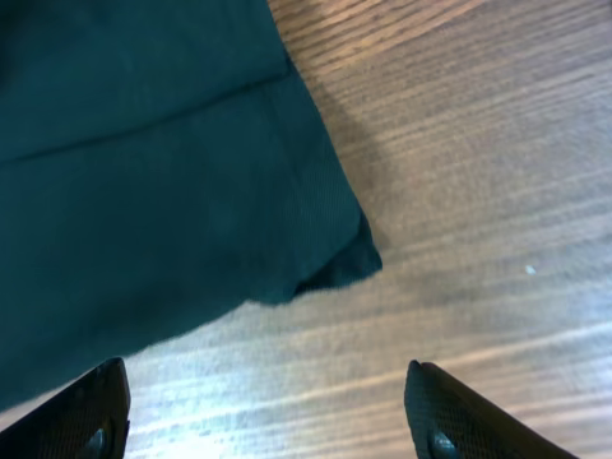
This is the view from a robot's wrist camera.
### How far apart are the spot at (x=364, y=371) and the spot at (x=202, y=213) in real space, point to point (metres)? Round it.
0.09 metres

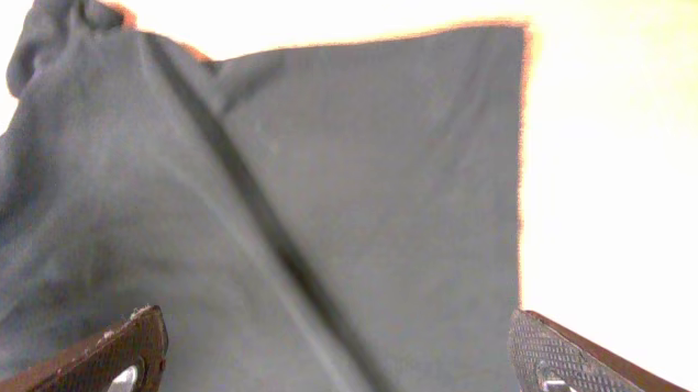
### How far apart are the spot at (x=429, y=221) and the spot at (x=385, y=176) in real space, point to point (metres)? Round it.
0.04 metres

